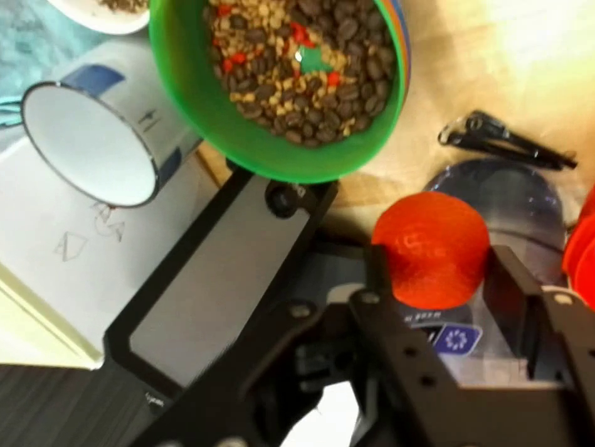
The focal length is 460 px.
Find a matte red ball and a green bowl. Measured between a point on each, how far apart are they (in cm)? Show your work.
Matte red ball: at (432, 234), depth ≈ 15.7 cm
Green bowl: at (263, 152), depth ≈ 24.7 cm
Difference across the image ≈ 8.7 cm
Depth difference = 24.7 − 15.7 = 9.0 cm
Total distance = √(difference across the image² + depth difference²) = √(8.7² + 9.0²) = 12.5 cm
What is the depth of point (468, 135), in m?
0.27
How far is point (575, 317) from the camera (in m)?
0.12
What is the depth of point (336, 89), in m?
0.24
